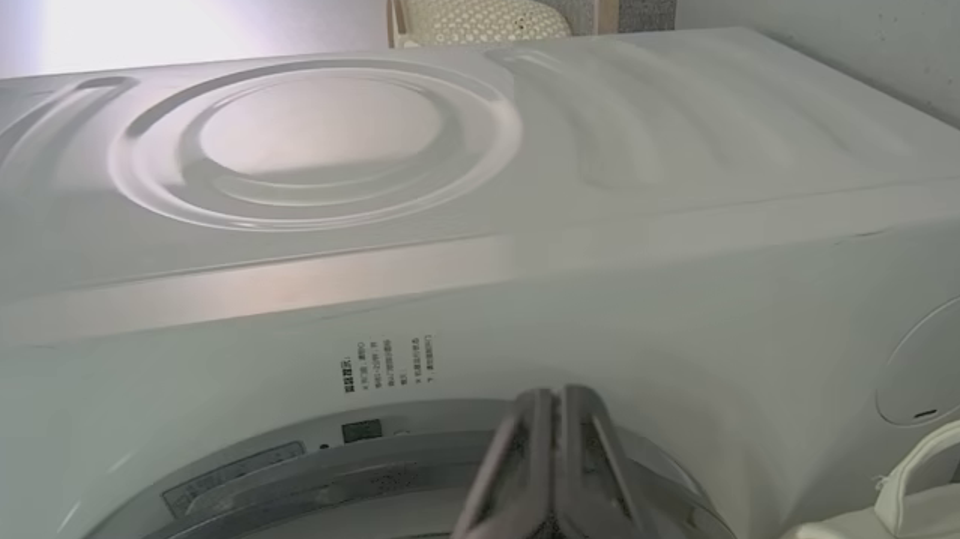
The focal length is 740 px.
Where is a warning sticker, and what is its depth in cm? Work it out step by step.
Location: (385, 362)
Endpoints: (338, 369), (436, 356)
Span in the image = sqrt((436 - 338)^2 + (369 - 356)^2) = 99 px
Actual span: about 4.4 cm
Distance = focal length * actual span / span in the image = 740 * 4.4 / 99 = 32.9 cm
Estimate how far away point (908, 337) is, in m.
0.426
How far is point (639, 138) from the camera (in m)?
0.478
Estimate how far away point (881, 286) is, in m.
0.399
